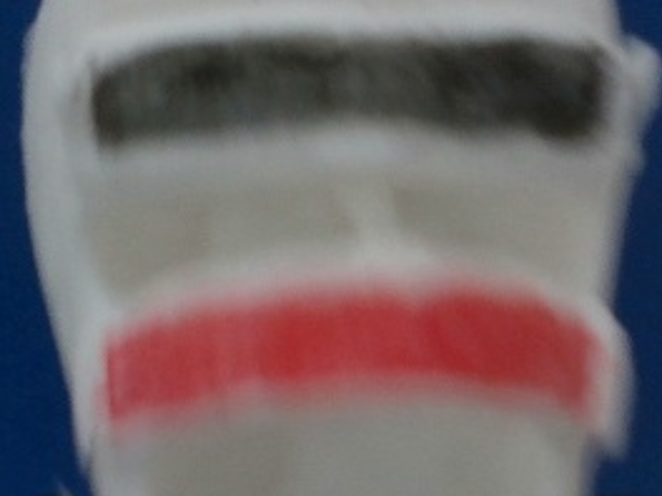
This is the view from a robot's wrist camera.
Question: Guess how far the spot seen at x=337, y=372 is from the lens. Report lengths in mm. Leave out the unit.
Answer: 85

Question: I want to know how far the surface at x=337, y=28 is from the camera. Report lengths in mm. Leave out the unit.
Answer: 87

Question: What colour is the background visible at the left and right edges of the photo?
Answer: The background is deep blue.

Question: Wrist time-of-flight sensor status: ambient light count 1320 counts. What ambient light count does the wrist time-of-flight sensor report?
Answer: The sensor reports an ambient light count of 1320 counts.

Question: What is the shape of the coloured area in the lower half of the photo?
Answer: It is a long, gently arched strip.

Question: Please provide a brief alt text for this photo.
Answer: Blurry white object with black and red bands

